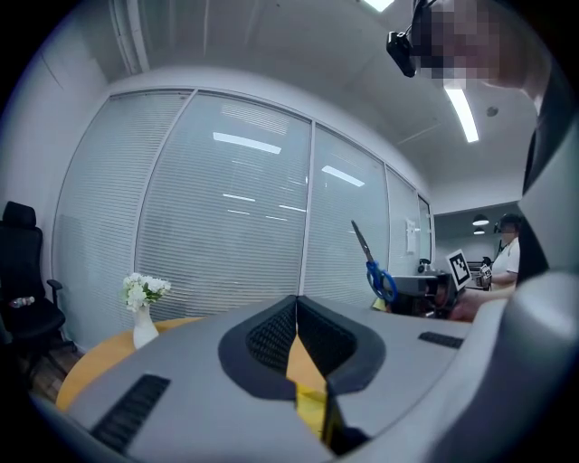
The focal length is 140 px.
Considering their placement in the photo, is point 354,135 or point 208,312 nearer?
point 208,312

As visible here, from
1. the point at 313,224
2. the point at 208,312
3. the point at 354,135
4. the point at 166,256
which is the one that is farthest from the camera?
the point at 354,135

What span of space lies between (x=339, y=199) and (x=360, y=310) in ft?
3.750

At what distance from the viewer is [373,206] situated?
1.281 metres

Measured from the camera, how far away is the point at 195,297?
665 mm

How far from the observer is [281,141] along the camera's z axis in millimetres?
955

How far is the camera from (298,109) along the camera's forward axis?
3.379 feet

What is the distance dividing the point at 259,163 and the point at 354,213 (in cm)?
89.6

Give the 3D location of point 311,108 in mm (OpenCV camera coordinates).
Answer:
(217, -1266, 1114)

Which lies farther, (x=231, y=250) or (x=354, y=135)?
(x=354, y=135)

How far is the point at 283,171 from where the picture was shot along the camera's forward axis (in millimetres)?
939

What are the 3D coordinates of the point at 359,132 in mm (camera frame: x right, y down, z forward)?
(860, -1229, 1376)

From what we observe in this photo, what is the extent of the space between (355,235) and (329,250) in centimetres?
31.3

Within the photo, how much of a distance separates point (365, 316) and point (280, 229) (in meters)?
0.840

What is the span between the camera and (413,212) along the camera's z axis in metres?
1.742

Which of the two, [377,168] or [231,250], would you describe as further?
[377,168]

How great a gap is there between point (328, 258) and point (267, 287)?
19.75 inches

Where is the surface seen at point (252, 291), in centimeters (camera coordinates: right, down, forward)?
(-23.5, 38.0, 79.6)

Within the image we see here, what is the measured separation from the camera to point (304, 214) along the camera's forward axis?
3.187ft

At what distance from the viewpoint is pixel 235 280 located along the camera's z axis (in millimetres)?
764

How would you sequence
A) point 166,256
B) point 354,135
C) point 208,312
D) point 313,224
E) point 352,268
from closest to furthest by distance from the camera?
point 166,256, point 208,312, point 313,224, point 352,268, point 354,135

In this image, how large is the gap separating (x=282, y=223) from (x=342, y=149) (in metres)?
1.001

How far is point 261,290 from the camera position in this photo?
815 millimetres
